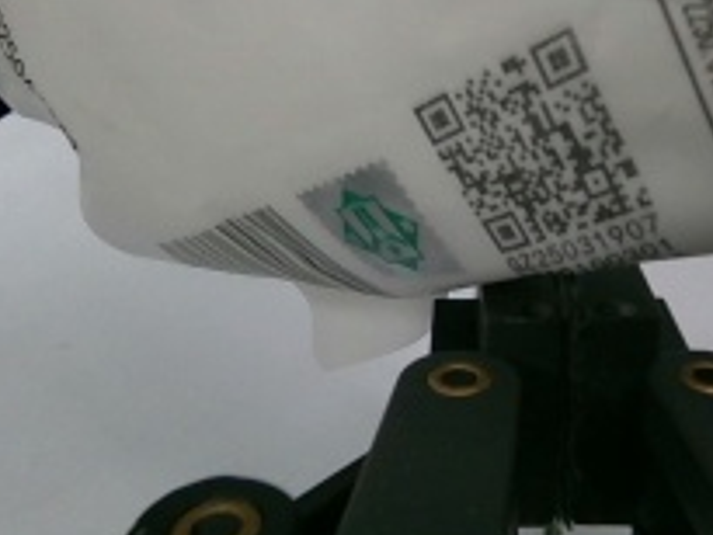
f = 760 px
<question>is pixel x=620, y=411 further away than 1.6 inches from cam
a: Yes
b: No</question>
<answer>a</answer>
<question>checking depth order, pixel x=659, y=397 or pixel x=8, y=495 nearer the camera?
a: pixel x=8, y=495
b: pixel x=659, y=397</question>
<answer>b</answer>
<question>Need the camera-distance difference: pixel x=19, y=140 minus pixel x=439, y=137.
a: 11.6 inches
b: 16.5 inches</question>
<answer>a</answer>
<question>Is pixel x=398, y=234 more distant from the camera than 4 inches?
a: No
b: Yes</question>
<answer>a</answer>
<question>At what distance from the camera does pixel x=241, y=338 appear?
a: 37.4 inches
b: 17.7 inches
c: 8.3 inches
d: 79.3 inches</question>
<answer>c</answer>
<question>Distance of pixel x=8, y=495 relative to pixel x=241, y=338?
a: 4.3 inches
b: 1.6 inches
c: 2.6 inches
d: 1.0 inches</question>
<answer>c</answer>
